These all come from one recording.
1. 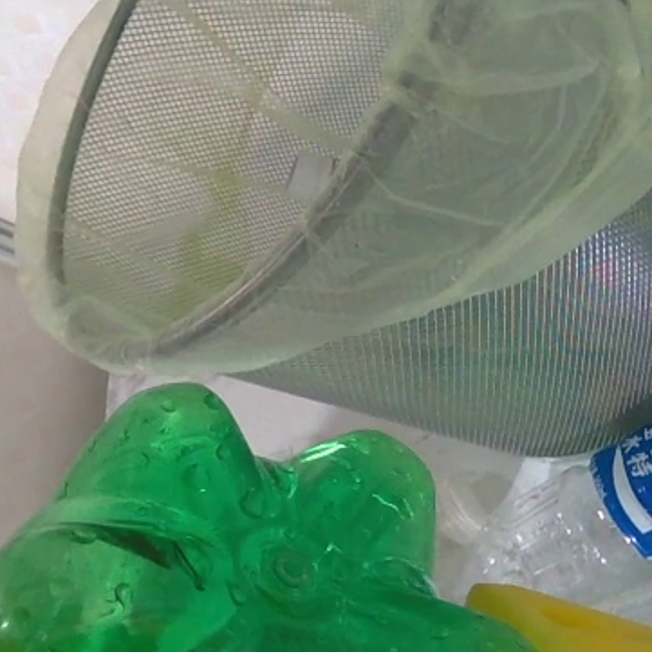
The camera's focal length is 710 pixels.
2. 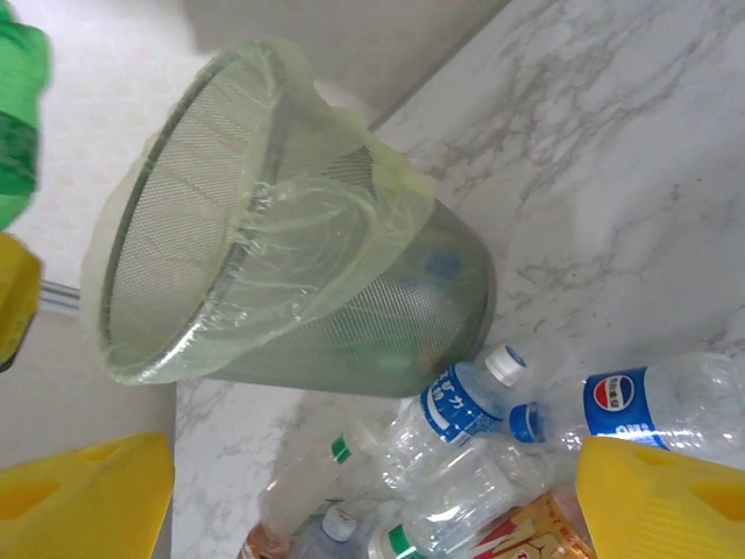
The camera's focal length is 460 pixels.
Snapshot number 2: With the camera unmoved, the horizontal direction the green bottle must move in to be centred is right.
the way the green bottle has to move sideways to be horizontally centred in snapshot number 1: right.
